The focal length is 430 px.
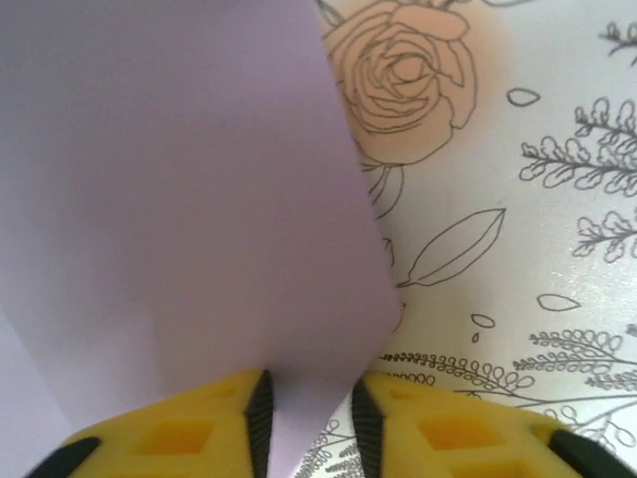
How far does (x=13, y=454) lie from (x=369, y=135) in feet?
0.435

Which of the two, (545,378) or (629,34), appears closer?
(629,34)

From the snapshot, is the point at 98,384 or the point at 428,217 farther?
the point at 98,384

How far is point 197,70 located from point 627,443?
4.26 inches

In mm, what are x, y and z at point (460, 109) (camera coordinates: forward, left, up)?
(68, -23, 21)

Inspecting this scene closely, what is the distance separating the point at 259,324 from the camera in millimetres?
91

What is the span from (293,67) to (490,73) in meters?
0.032

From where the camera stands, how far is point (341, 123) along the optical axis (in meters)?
0.073

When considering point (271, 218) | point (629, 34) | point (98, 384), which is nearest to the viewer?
point (629, 34)

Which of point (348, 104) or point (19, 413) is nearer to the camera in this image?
point (348, 104)

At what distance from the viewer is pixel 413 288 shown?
0.266 ft

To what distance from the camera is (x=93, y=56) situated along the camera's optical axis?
7.6 cm

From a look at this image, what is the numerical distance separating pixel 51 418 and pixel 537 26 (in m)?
0.140

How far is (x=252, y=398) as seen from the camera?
2.98 inches

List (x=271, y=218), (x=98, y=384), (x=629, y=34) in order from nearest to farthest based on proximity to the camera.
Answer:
(x=629, y=34) → (x=271, y=218) → (x=98, y=384)

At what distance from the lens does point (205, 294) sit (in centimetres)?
9.0

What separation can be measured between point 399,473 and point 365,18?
0.233ft

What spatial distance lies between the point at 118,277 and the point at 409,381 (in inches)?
2.60

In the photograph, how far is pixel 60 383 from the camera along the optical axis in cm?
10.7

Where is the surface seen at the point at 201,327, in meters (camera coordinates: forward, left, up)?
(0.094, 0.026, -0.020)

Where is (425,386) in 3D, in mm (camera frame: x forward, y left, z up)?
(79, -20, -28)

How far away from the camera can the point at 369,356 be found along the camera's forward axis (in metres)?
0.089

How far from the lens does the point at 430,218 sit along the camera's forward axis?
0.076 metres
